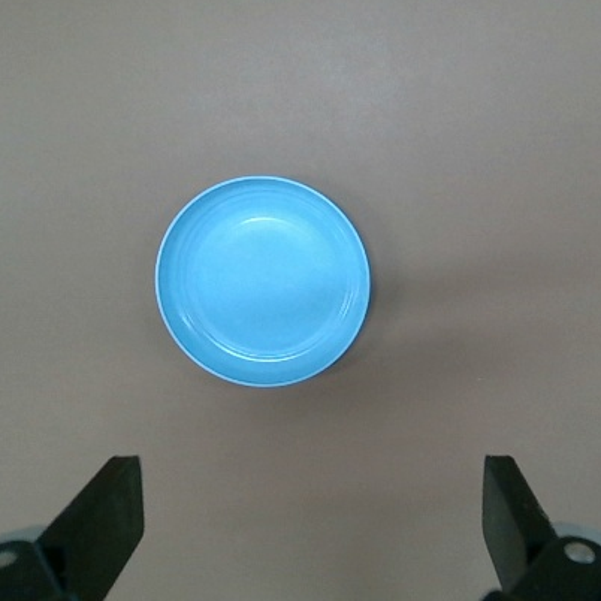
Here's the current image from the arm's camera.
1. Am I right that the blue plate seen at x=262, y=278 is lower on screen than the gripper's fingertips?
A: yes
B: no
B
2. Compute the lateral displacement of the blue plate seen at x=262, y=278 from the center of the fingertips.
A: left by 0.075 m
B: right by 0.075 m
A
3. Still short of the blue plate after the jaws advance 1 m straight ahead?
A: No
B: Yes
A
